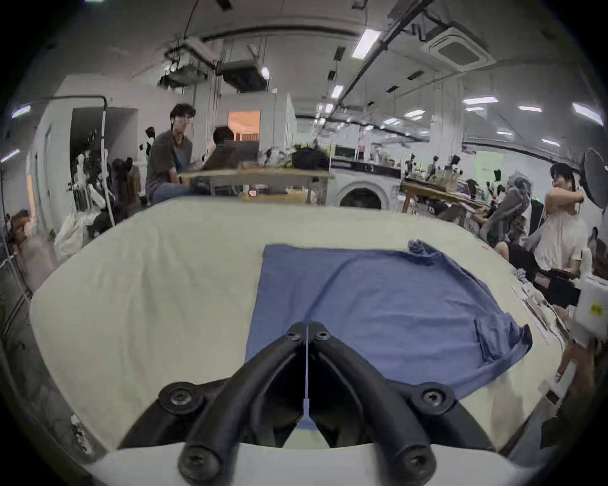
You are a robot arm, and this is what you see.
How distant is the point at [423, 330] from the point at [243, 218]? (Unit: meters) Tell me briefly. Approximately 0.687 m.
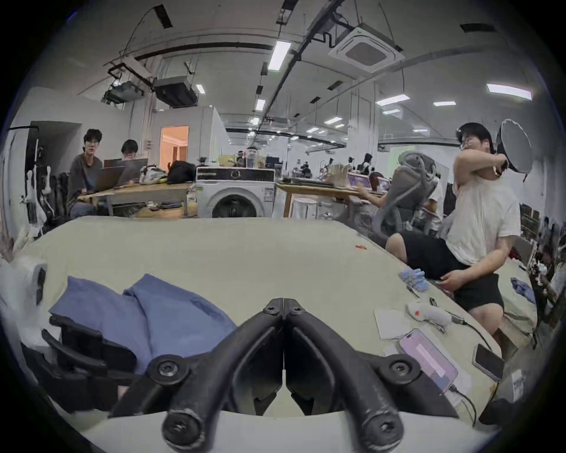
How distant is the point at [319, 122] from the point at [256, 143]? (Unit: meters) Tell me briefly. Approximately 3.375 m.
